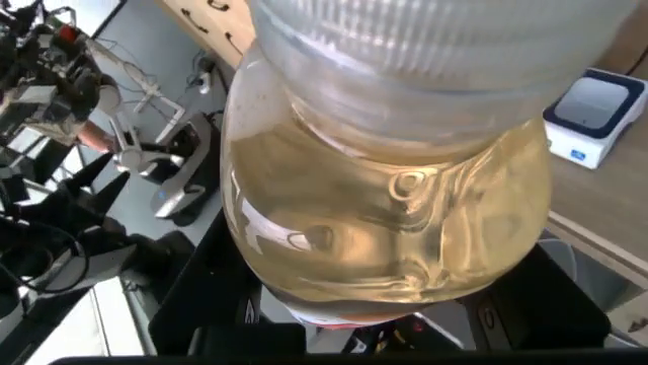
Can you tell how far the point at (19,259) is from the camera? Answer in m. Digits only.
0.405
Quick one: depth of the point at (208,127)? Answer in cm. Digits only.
162.0
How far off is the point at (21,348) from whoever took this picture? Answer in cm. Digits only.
43.8
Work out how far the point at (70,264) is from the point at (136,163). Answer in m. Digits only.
1.213
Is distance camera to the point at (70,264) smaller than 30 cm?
No.
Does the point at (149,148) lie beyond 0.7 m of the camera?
Yes.
